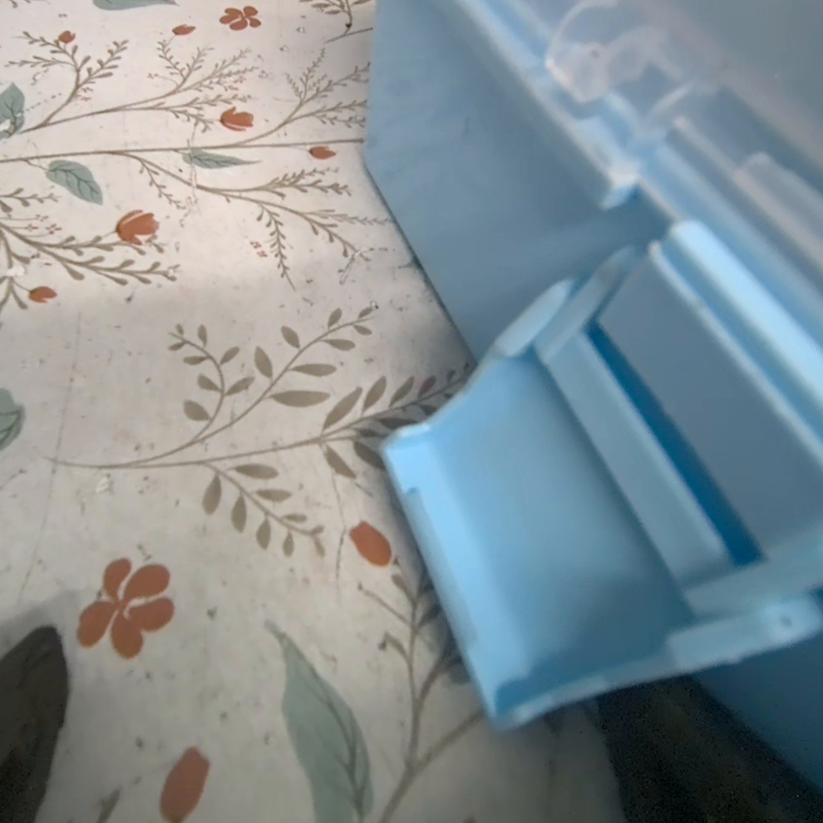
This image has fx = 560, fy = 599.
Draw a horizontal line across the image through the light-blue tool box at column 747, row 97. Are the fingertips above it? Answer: No
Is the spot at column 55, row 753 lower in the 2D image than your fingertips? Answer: Yes
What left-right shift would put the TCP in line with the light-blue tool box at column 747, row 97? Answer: Right by 4.9 cm
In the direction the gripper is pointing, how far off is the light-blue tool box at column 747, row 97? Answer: Approx. 0.8 cm
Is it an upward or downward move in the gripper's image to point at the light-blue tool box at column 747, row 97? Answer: Up
